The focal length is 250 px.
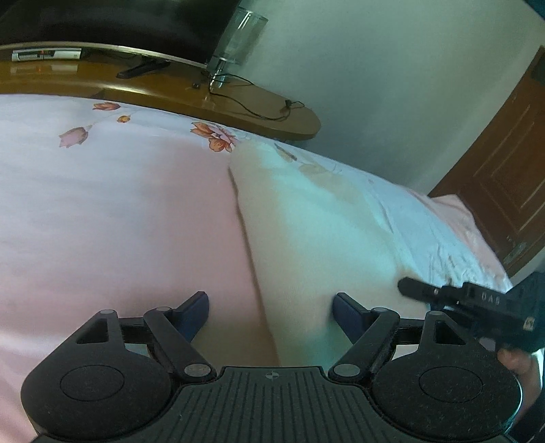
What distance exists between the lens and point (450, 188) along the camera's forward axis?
1.453 m

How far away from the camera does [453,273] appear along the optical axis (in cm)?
41.0

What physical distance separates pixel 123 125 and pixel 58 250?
16.9 centimetres

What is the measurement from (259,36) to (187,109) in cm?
52.0

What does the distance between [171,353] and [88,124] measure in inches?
10.10

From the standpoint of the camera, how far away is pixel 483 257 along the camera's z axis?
588 millimetres

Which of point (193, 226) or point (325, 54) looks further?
point (325, 54)

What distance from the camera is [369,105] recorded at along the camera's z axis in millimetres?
1078

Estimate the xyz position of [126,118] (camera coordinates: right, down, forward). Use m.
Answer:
(-0.166, -0.134, 0.236)

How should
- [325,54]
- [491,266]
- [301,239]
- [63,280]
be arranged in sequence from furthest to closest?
[325,54], [491,266], [301,239], [63,280]

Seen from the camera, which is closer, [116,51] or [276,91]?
[116,51]

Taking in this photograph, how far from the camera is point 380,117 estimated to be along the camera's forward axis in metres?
1.144

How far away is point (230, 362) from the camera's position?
0.434ft

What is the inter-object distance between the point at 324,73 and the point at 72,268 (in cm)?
112.6

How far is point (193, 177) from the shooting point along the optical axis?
0.222m

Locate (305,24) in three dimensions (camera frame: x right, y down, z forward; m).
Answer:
(0.124, -0.814, 0.734)

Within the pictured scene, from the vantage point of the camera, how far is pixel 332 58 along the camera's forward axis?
0.868 m

